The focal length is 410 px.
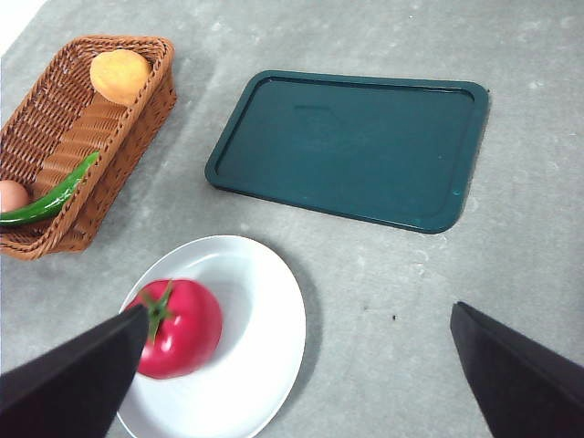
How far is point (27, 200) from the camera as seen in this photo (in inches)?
19.38

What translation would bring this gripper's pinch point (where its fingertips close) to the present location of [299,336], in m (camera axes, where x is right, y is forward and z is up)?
(-0.001, 0.206, -0.065)

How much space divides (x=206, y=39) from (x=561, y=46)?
1.385 ft

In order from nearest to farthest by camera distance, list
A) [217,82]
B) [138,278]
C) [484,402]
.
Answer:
[484,402] < [138,278] < [217,82]

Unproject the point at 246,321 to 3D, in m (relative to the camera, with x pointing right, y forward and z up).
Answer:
(-0.046, 0.358, -0.091)

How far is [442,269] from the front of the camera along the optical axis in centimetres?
33.4

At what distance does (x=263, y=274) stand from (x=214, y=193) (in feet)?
0.39

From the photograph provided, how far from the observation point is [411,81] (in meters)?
0.42

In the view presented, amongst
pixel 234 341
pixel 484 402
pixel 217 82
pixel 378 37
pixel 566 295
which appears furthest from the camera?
pixel 217 82

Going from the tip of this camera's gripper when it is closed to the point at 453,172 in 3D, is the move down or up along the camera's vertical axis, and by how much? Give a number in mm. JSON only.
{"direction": "up", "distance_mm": 69}

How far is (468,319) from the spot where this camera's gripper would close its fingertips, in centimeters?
4.6

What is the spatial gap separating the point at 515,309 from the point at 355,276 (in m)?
0.12

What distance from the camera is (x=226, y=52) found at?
0.54m

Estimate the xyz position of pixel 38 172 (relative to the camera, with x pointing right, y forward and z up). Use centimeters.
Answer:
(-33.5, 53.1, 5.8)

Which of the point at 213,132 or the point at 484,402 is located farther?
the point at 213,132

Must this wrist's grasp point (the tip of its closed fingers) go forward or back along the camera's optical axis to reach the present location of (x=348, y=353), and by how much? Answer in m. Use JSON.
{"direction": "forward", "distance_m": 0.203}

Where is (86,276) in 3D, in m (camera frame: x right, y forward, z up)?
(-0.226, 0.439, -0.063)

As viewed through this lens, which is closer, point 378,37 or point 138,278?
point 138,278

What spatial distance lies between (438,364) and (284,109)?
11.83 inches

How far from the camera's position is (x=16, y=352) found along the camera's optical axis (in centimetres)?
42.1

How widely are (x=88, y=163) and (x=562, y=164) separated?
0.47 meters

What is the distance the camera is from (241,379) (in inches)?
13.29

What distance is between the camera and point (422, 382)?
11.87 inches

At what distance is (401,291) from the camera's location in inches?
13.21

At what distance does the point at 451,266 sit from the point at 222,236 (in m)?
0.20

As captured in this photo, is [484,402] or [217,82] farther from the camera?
[217,82]

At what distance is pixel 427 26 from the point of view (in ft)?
1.50
